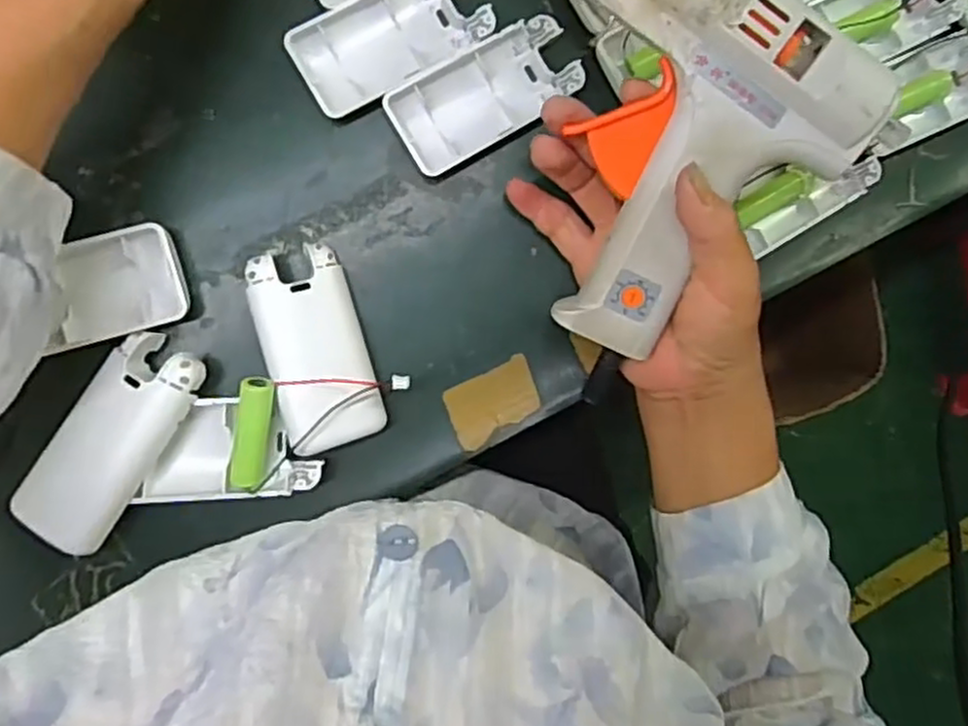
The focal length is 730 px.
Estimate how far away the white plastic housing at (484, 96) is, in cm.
35.8
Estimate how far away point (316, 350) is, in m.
0.331
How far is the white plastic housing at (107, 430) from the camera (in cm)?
32.5
